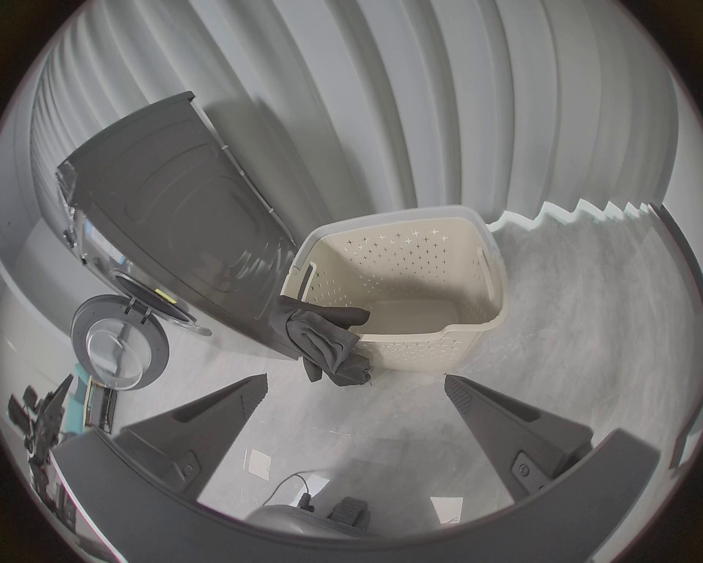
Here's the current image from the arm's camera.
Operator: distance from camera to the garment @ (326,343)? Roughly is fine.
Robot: About 288 mm
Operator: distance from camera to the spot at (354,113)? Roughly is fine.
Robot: About 455 mm
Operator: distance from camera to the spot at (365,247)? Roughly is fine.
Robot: About 482 mm
